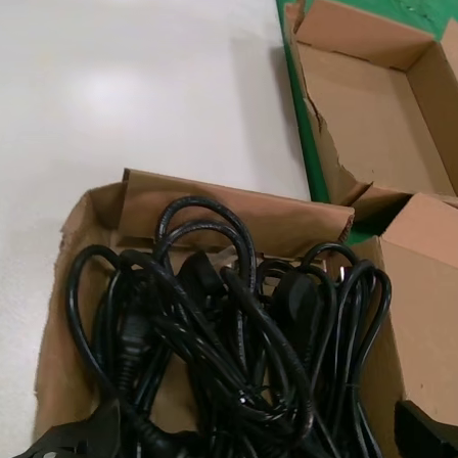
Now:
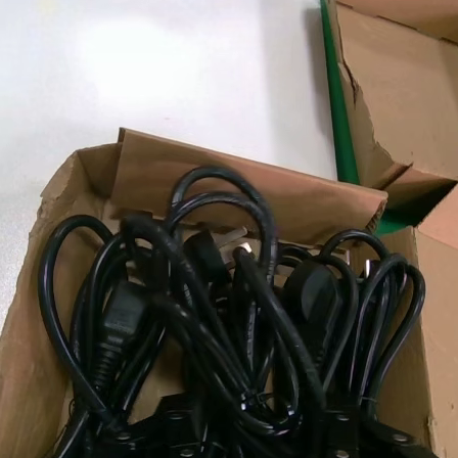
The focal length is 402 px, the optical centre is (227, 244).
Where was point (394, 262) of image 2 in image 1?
[364, 267]
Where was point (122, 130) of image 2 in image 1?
[126, 170]
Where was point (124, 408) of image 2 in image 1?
[145, 408]
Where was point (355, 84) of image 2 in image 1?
[319, 116]
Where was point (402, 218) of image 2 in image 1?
[368, 228]
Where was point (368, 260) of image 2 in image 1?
[342, 267]
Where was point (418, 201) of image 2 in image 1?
[381, 213]
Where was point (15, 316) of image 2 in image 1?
[49, 335]
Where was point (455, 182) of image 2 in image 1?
[410, 195]
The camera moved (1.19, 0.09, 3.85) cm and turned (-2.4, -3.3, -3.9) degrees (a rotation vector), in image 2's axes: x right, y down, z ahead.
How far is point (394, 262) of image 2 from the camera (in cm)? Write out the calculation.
Match in image 1: (364, 267)
Lens distortion: small
Corrected for the turn = (364, 267) rotated by (2.4, 3.3, 3.9) degrees = (389, 261)
Shift in x = 389 − 394 = -5 px, too small to triangulate
Depth ≈ 24.1 cm
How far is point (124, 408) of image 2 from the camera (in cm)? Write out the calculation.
Match in image 1: (145, 408)
Lens distortion: small
Corrected for the turn = (145, 408) rotated by (2.4, 3.3, 3.9) degrees = (160, 382)
Shift in x = 160 − 124 = 36 px
Pixels from centre = 160 − 227 = -67 px
Depth = (focal length × move right − pixels from centre × move ahead) ÷ shift = (402 × 1.19 − (-67) × 3.85) ÷ 36 = (478.38 − (-257.95)) ÷ 36 = 736.33 ÷ 36 = 20.5 cm
